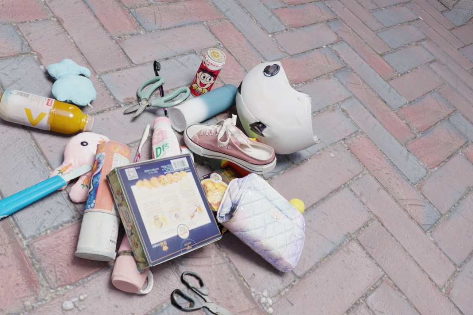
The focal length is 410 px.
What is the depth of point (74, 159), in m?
0.802
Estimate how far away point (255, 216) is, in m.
0.802
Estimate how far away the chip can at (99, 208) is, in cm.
75.6
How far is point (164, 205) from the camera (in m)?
0.731
